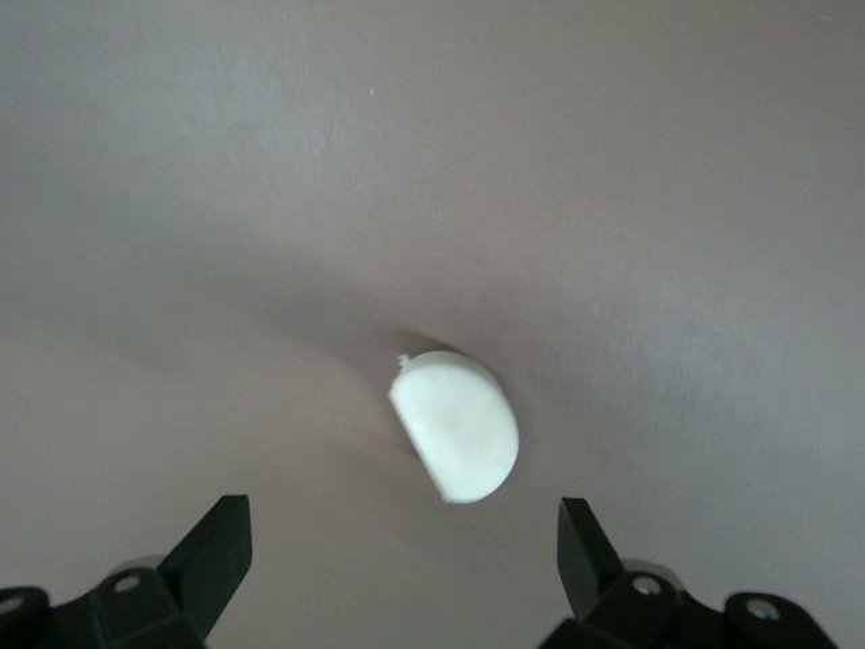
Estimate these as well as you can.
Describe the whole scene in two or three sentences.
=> A single white, half-round object lies on a plain, greyish surface with soft shadows around it. Two black gripper fingers with visible screws reach in from the bottom corners of the view. Nothing else of note is on the surface.
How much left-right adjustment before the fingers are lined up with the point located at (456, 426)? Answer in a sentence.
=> Seen from the wrist camera, the point located at (456, 426) is offset from the fingertips by 1.8 cm to the right.
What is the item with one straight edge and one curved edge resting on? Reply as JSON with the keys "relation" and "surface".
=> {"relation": "on", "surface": "plain grey surface"}
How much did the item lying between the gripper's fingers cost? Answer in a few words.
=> Can't tell from the photo.
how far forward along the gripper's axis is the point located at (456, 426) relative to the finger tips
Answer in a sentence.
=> The approach depth from the fingertips to the point located at (456, 426) is about 6.0 cm.
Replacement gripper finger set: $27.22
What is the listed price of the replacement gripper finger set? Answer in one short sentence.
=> The listed price is $27.22.
